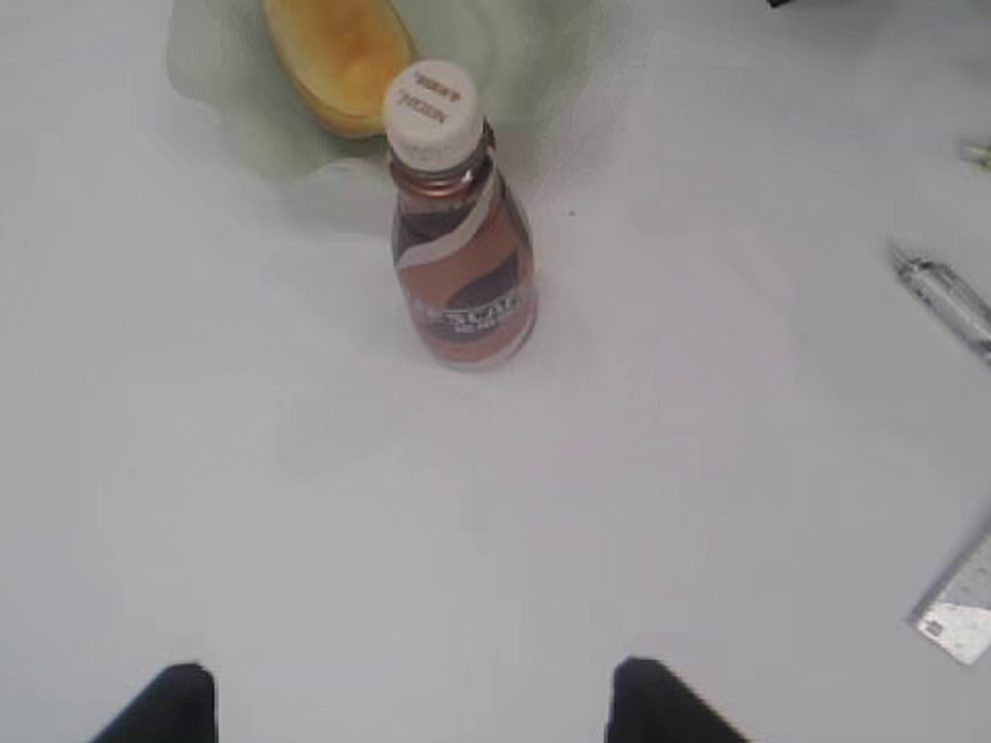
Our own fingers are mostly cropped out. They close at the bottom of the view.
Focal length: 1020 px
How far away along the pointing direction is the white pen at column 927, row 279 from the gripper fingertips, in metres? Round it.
0.34 m

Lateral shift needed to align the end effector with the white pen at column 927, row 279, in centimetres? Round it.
23 cm right

